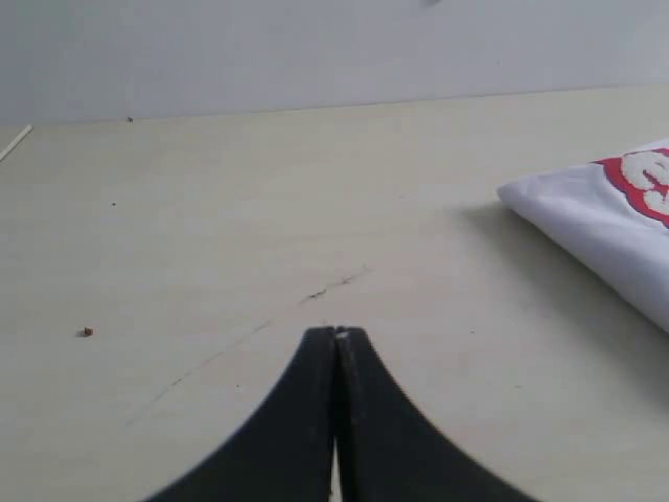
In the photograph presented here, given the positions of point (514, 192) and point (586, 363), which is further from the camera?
point (514, 192)

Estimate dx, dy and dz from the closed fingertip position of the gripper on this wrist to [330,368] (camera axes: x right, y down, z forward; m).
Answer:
(-0.002, -0.006, -0.024)

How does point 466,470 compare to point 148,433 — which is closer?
point 466,470

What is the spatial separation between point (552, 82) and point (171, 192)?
50.2cm

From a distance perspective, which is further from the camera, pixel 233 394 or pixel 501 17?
pixel 501 17

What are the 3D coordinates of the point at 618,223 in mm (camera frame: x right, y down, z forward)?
(207, -3, 376)

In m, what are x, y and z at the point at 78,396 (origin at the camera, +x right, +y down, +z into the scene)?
(-0.157, 0.104, 0.321)

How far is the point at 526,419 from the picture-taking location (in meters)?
0.29

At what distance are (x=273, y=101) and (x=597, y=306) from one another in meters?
0.46

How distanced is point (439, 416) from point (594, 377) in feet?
0.33

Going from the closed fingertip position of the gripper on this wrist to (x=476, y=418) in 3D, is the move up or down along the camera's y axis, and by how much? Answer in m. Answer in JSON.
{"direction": "down", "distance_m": 0.077}

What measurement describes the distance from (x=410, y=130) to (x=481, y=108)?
0.357ft

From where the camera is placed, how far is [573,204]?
402 millimetres

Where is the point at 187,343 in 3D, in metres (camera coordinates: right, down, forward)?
(-0.099, 0.079, 0.353)

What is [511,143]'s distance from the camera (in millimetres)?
566

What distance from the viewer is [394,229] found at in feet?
1.47

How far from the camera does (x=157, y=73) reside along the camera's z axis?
2.093 ft

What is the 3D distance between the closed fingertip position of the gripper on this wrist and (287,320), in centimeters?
25.0

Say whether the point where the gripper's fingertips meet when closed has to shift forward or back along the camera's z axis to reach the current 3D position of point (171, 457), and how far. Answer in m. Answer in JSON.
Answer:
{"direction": "forward", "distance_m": 0.166}

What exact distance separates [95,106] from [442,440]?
2.266 ft

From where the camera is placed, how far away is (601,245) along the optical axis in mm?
364

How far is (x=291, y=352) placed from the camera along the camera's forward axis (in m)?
0.34

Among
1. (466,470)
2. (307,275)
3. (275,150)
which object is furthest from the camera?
(275,150)

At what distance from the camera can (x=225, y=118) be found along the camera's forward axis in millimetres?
662

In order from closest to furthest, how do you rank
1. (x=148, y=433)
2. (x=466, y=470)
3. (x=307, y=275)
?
(x=466, y=470) < (x=148, y=433) < (x=307, y=275)

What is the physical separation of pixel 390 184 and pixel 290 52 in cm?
23.8

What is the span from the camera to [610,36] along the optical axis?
0.65 meters
